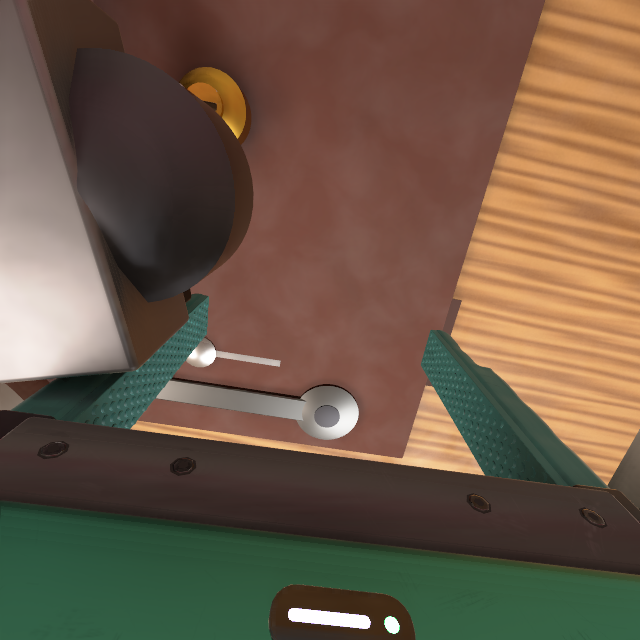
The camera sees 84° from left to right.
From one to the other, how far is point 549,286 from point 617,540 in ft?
1.110

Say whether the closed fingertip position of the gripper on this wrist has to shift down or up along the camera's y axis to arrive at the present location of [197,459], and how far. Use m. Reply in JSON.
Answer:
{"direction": "down", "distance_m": 0.021}

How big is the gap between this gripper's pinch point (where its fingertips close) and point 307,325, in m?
0.153

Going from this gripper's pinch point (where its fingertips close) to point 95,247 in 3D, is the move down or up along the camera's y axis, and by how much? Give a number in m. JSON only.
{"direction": "up", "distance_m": 0.023}

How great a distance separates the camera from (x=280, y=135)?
30.2 cm

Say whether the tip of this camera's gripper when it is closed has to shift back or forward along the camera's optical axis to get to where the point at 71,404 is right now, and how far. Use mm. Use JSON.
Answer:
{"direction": "back", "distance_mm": 114}

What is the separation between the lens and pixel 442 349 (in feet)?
0.610

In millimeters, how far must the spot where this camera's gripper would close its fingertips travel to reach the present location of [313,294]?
145

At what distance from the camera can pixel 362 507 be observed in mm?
65

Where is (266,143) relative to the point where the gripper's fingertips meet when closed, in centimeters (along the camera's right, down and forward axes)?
(-4.5, -15.8, 9.6)

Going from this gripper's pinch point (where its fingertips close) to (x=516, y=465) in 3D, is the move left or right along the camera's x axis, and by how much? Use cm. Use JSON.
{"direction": "right", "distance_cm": 6.4}

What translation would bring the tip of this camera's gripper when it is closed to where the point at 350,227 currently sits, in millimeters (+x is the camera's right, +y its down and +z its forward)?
(29, -92, 120)

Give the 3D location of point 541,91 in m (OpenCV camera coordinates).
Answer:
(0.184, -0.190, 0.294)

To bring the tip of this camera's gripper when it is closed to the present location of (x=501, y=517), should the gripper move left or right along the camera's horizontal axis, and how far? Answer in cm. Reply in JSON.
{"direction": "right", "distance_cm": 3.6}

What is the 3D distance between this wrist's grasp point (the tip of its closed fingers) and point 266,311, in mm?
158

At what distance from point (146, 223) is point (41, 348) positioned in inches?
1.68

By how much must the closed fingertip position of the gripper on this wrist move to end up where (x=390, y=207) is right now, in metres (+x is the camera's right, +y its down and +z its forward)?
(0.065, -0.109, 0.113)

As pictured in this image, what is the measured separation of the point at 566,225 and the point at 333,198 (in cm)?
21.9

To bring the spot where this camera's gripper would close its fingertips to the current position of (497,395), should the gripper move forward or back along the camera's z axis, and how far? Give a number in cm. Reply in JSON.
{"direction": "back", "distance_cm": 6.9}

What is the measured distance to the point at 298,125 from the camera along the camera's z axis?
29.9 centimetres
